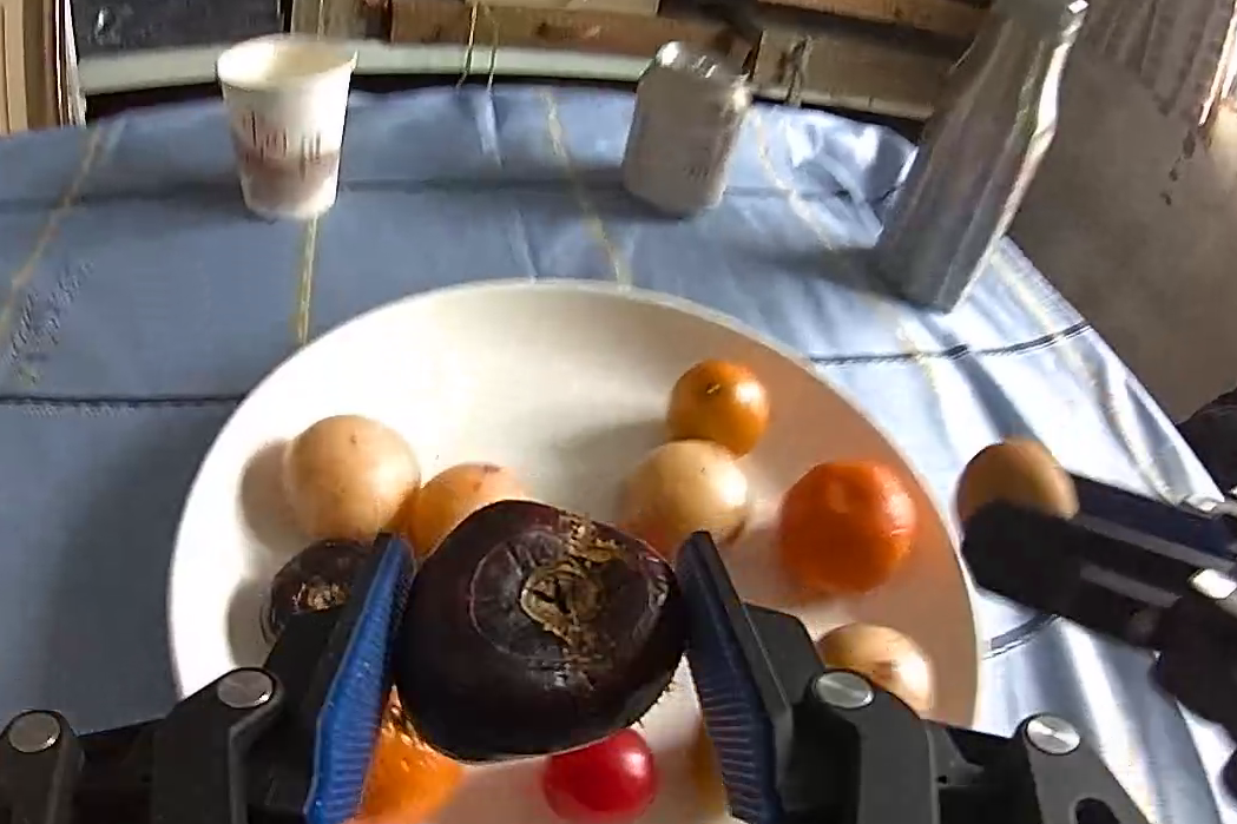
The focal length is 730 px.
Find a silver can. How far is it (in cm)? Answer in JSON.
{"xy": [692, 99], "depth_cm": 37.7}
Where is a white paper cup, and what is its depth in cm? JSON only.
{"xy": [287, 89], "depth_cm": 31.4}
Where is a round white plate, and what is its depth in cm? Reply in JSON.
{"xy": [548, 381], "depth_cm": 28.8}
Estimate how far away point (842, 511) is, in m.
0.219
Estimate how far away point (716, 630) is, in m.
0.095
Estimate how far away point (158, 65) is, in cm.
104.5
